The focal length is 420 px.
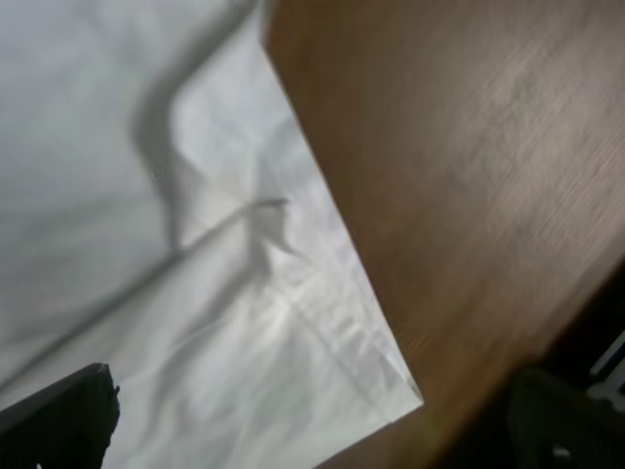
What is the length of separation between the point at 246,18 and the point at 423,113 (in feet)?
0.29

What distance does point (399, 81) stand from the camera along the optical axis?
189mm

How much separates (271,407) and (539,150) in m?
0.19

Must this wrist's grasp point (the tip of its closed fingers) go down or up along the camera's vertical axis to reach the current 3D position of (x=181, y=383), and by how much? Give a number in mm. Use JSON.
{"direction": "down", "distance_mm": 41}

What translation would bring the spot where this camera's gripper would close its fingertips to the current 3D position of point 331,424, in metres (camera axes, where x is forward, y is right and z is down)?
(0.139, 0.011, 0.070)

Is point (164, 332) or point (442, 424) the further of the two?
point (442, 424)

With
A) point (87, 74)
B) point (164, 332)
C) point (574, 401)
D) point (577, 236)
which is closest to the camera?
point (574, 401)

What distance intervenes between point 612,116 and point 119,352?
0.27 meters

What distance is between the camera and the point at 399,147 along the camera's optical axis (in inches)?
7.75

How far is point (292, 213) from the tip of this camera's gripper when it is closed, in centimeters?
11.3

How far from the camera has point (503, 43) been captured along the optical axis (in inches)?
7.51

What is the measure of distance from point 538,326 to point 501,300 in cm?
3.1

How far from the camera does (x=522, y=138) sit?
0.672 ft

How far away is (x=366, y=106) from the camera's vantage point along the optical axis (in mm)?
190

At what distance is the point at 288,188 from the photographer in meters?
0.20

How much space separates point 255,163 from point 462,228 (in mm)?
108

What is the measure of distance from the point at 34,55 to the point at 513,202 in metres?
0.22

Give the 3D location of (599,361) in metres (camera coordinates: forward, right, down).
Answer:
(0.227, 0.156, 0.069)

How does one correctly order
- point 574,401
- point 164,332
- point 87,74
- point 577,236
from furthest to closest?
point 577,236, point 164,332, point 87,74, point 574,401

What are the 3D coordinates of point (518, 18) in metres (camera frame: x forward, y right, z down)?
(0.189, 0.093, -0.098)

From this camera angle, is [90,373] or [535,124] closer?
[90,373]

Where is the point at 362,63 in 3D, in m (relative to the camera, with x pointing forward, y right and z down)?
(0.185, 0.022, -0.075)

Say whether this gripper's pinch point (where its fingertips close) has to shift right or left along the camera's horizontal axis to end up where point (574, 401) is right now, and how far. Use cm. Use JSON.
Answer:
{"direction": "right", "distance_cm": 4.7}

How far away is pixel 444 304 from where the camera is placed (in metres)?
0.22

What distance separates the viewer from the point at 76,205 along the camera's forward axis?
182mm

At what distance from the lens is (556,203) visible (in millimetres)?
217

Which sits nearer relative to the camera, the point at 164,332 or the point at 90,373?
the point at 90,373
